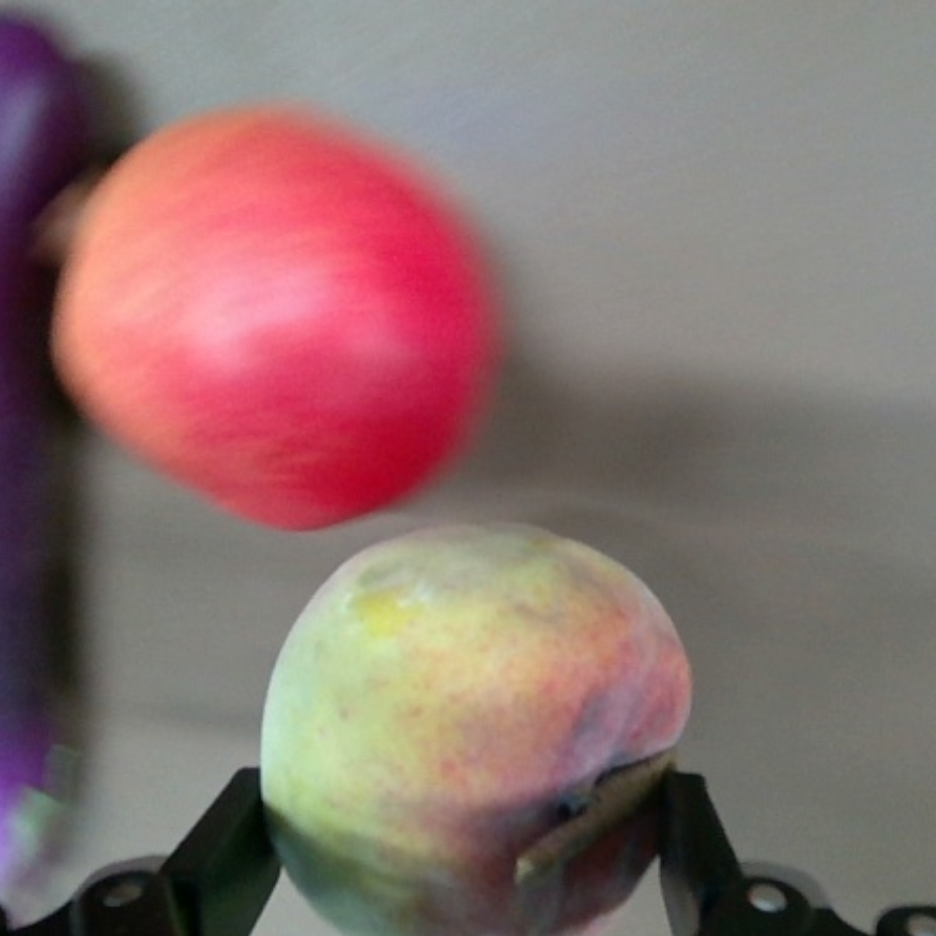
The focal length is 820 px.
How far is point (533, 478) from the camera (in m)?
0.21
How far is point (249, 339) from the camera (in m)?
0.14
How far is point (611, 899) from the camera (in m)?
0.14
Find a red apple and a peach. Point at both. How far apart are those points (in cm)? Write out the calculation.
Red apple: at (274, 299), depth: about 13.9 cm
Peach: at (470, 672), depth: about 12.1 cm
Gap in the image plane: about 6.9 cm
Depth gap = 13.9 - 12.1 = 1.8 cm
Total distance = sqrt(gap in the image plane^2 + depth gap^2) = sqrt(6.9^2 + 1.8^2) = 7.1 cm
